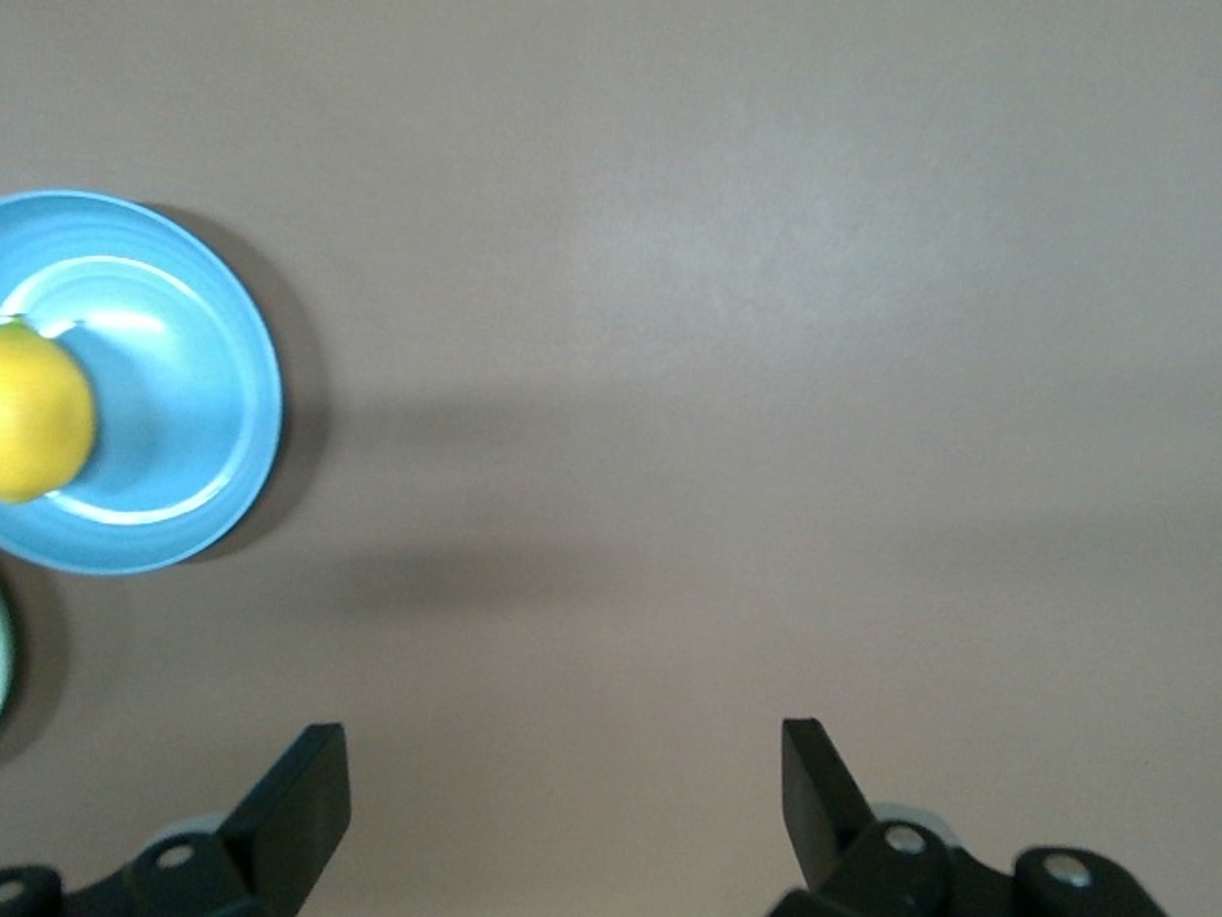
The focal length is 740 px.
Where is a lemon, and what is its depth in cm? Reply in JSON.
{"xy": [39, 436], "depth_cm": 36.1}
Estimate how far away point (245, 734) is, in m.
0.446
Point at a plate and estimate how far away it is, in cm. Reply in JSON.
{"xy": [193, 402], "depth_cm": 40.1}
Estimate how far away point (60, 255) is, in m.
0.383
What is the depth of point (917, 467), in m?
0.419
